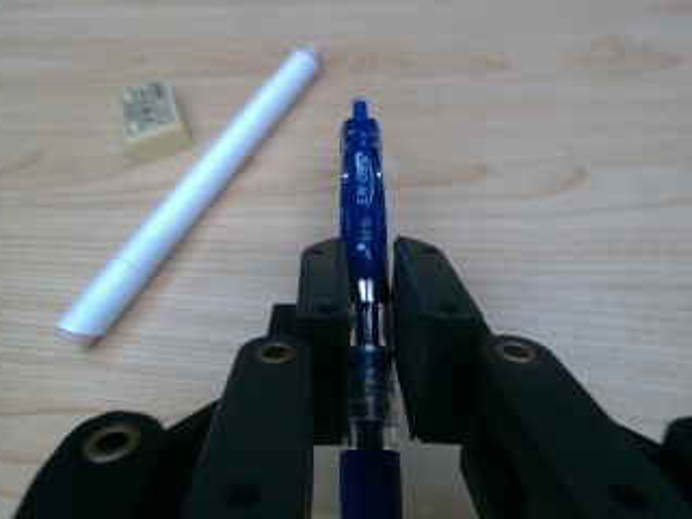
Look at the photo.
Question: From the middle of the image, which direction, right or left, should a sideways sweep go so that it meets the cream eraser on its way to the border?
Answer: left

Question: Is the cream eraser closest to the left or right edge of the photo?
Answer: left

